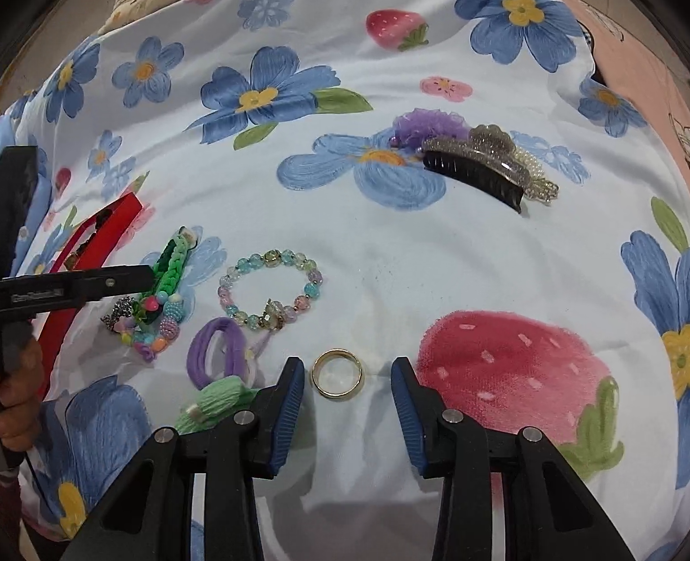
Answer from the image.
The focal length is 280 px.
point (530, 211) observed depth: 17 centimeters
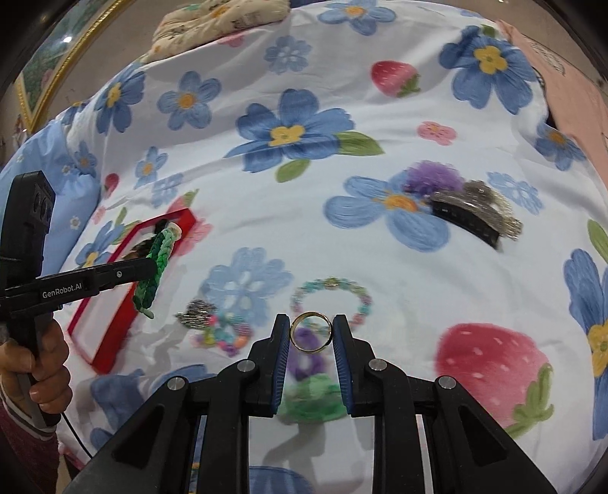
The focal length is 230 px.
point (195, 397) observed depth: 6 centimeters
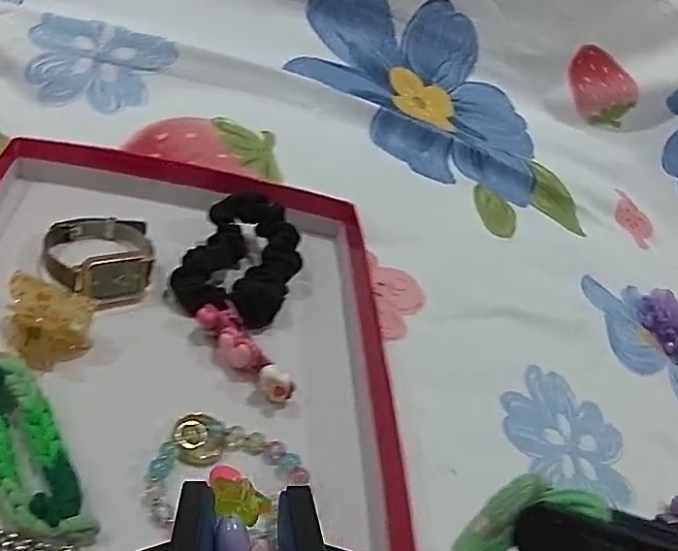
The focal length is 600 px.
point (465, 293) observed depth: 40 centimeters
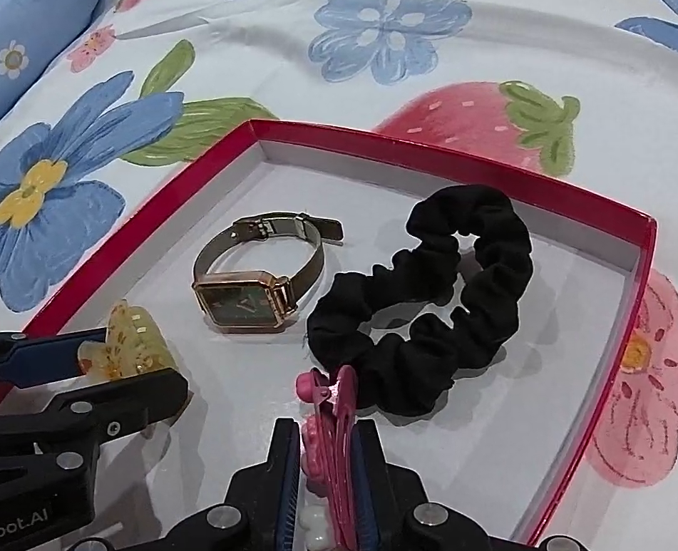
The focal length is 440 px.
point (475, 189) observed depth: 15 centimeters
